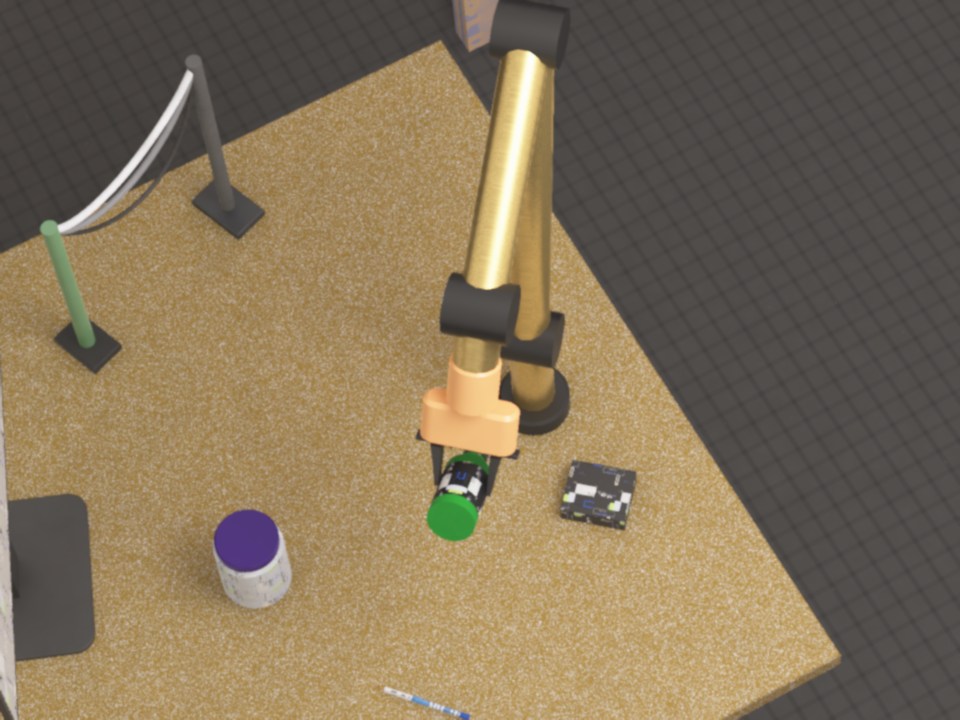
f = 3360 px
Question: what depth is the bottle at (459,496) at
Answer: Approximately 3.82 m.

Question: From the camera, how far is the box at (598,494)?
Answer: Approximately 4.21 m.

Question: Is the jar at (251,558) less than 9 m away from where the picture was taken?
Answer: Yes.

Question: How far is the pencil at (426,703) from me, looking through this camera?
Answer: Approximately 4.12 m.

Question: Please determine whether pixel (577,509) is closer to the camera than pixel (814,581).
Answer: Yes.

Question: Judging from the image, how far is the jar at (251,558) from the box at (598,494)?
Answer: Approximately 0.45 m.

